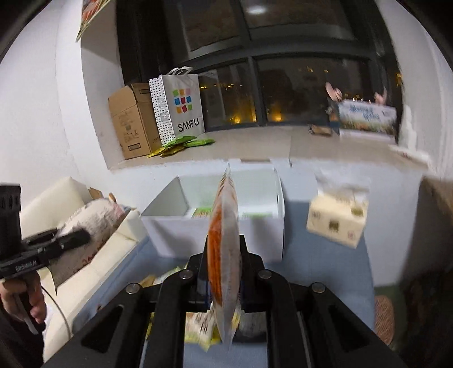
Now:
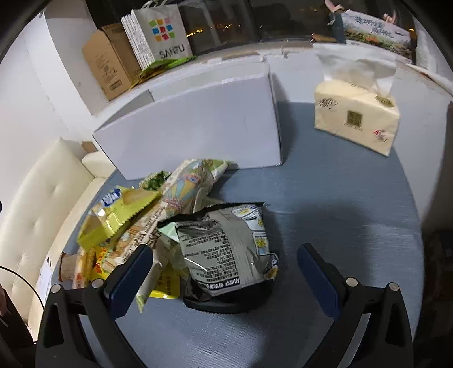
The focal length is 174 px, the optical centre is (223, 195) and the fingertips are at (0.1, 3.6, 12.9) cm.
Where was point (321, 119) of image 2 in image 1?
[312, 225]
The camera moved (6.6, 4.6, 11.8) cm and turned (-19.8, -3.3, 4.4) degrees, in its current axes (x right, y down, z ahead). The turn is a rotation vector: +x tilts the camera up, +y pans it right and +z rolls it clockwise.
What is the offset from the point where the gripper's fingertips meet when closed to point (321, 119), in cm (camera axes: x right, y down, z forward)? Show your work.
Match in image 1: (312, 225)
Lens distortion: too large to triangulate
Depth ~ 21.8 cm
Right of the camera ~ 15.1 cm
Down from the camera ~ -11.8 cm
Offset = (right, down, depth) - fingertips = (15.1, -11.8, 21.8) - (0.1, 3.6, 12.9) = (15.0, -15.4, 8.9) cm
Between the fingers? no
